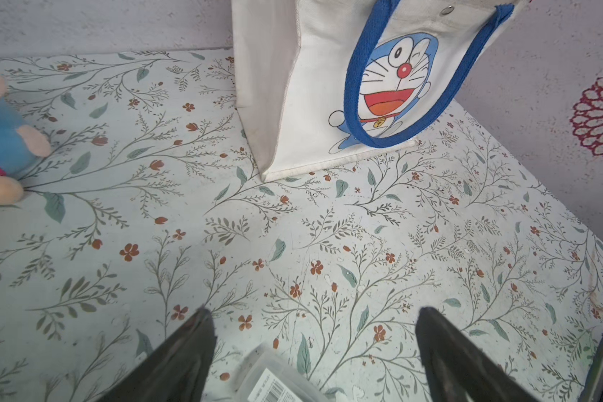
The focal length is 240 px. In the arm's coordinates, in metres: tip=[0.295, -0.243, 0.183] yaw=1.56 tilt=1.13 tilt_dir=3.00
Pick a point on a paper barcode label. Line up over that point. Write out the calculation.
Paper barcode label: at (271, 386)
Spot straight below the gripper: (276, 353)
Gap right in the picture ≈ -0.002 m
Gap up in the picture ≈ -0.023 m
Picture right, in the arm's axes = (cos(yaw), sin(yaw)) = (cos(1.56), sin(1.56)) = (0.011, 1.000)
Picture up, in the arm's axes = (-sin(yaw), cos(yaw)) = (-1.000, 0.011)
Move = gap right * picture right + gap up * picture up = -0.002 * (0.011, 1.000) + (-0.023) * (-1.000, 0.011) = (0.023, -0.002) m
Target = tip + move = (0.295, -0.243) + (0.023, -0.002) = (0.318, -0.245) m
Distance to move = sqrt(0.023^2 + (-0.002)^2) = 0.023 m
Lined up to begin with (within 0.02 m)? 0.023 >= 0.02, so no
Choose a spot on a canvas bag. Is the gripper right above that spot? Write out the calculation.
Canvas bag: at (357, 47)
Spot straight below the gripper: (276, 353)
Gap right in the picture ≈ 0.029 m
Gap up in the picture ≈ 0.200 m
Picture right, in the arm's axes = (cos(yaw), sin(yaw)) = (cos(1.56), sin(1.56)) = (0.011, 1.000)
Picture up, in the arm's axes = (-sin(yaw), cos(yaw)) = (-1.000, 0.011)
Move = gap right * picture right + gap up * picture up = 0.029 * (0.011, 1.000) + 0.200 * (-1.000, 0.011) = (-0.200, 0.031) m
Target = tip + move = (0.295, -0.243) + (-0.200, 0.031) = (0.095, -0.212) m
Distance to move = sqrt((-0.200)^2 + 0.031^2) = 0.202 m
Lined up (within 0.02 m)? 0.202 >= 0.02, so no
